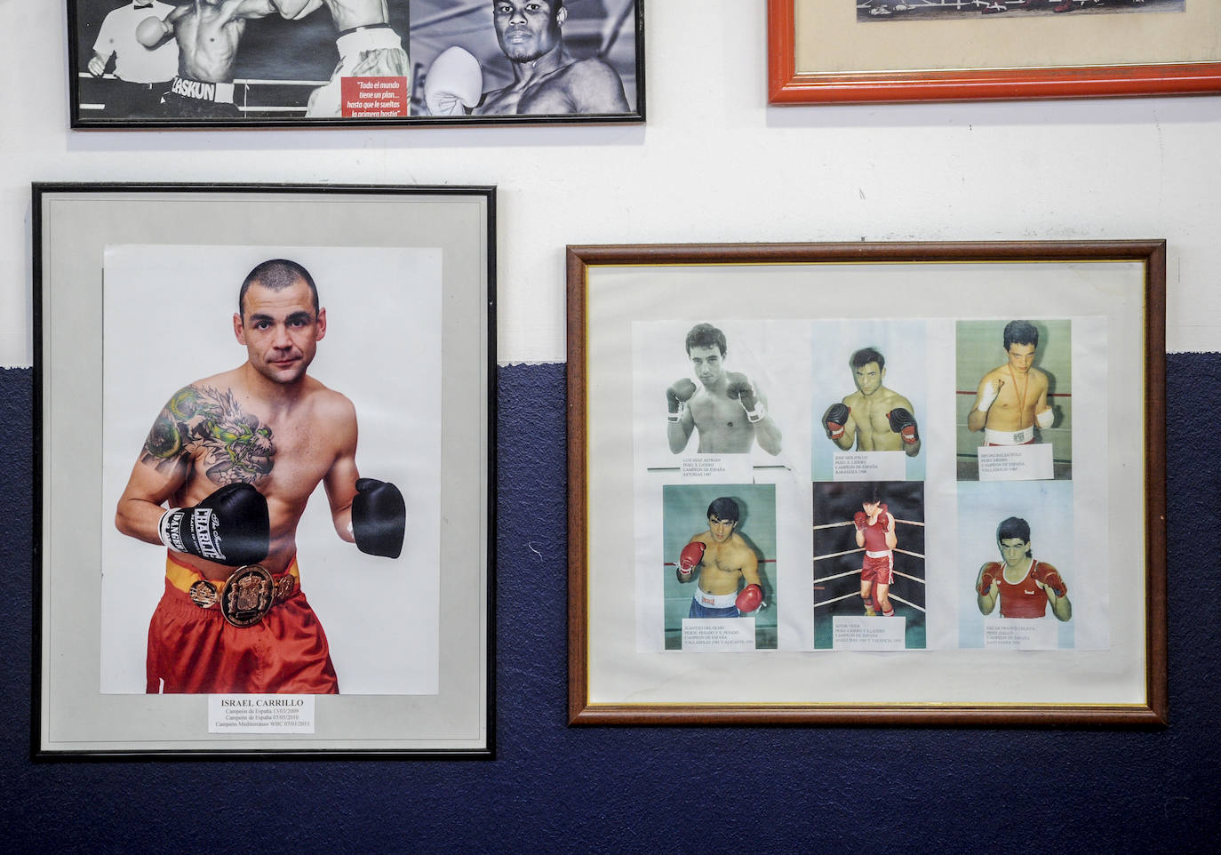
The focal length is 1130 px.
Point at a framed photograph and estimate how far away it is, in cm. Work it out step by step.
Location: (865, 480)
Edge pixels: (568, 480), (1164, 485)
Apparent size = √((1164 - 568)² + (485 - 480)²) = 596 px
True size ≈ 65.9 cm
Depth = focal length · true size / apparent size = 1130 · 65.9 / 596 = 124.9 cm
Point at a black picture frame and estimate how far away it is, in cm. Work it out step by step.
Location: (369, 589)
Edge pixels: (261, 188), (286, 755)
Apparent size = √((286 - 261)² + (755 - 188)²) = 568 px
True size ≈ 62.6 cm
Depth = focal length · true size / apparent size = 1130 · 62.6 / 568 = 124.5 cm
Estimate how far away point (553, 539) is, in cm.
126.6
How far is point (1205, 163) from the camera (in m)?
1.258
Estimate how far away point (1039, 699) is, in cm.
125.5
